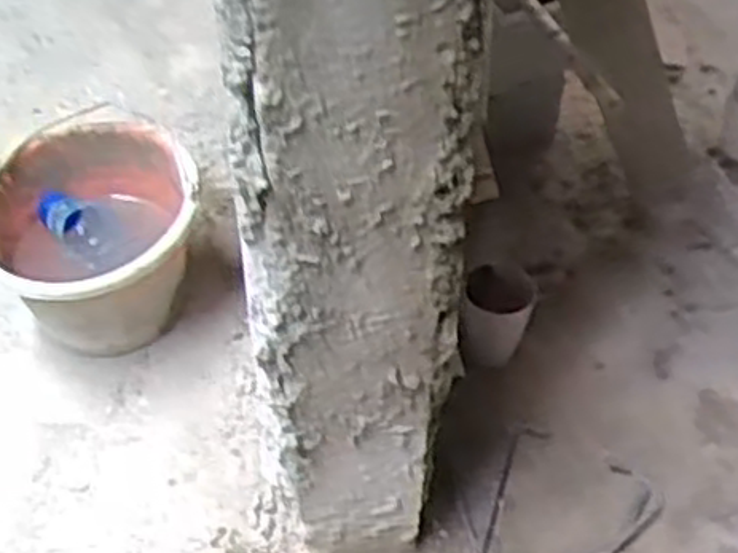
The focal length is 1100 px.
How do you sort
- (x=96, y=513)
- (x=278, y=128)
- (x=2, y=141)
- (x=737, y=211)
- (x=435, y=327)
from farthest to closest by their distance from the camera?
(x=2, y=141)
(x=737, y=211)
(x=96, y=513)
(x=435, y=327)
(x=278, y=128)

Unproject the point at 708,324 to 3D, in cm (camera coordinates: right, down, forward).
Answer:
(36.7, 5.2, 117.2)

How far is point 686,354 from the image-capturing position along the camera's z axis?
1.15m

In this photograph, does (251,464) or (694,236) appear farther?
(694,236)

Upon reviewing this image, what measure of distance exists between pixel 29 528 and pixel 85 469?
0.243 ft

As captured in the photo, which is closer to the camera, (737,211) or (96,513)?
(96,513)

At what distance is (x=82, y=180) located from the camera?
1.18m

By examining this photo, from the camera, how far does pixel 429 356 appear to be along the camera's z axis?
0.78 m

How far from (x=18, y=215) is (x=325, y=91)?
67.7cm

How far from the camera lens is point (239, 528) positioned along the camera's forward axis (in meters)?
1.02

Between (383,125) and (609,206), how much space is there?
74.3 cm

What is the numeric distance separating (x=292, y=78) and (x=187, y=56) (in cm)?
91.3

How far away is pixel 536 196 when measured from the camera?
129.7 centimetres

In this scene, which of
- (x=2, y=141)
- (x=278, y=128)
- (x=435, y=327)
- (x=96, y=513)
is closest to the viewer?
(x=278, y=128)

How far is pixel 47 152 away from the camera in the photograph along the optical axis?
115.5 cm

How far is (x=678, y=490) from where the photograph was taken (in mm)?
1044

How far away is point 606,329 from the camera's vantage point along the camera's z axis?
116.4 cm

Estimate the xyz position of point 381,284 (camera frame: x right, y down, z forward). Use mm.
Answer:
(8, 5, 712)

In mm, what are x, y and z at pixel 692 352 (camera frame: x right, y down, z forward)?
(343, 81, 1151)

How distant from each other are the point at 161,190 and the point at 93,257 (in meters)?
0.11

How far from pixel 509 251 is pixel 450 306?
0.48 meters

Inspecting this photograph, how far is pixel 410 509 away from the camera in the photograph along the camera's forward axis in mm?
927
